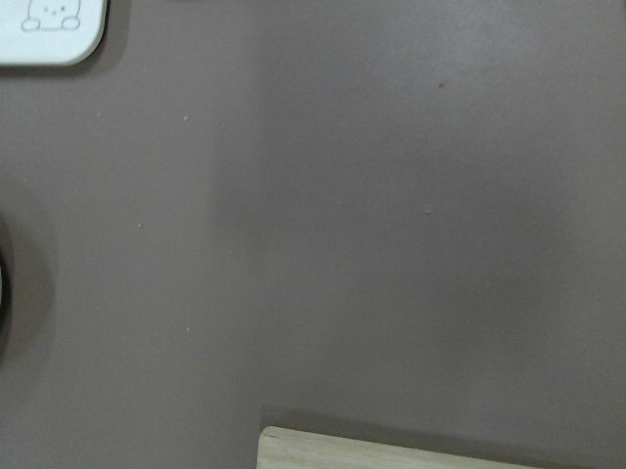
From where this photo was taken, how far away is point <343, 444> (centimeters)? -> 31.6 cm
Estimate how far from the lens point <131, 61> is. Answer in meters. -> 0.381 m
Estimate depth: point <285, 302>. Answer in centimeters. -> 34.0 cm
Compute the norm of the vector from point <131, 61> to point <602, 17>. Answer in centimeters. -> 36.1 cm
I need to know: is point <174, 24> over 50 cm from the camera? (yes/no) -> no
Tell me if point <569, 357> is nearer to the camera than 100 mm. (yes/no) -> no
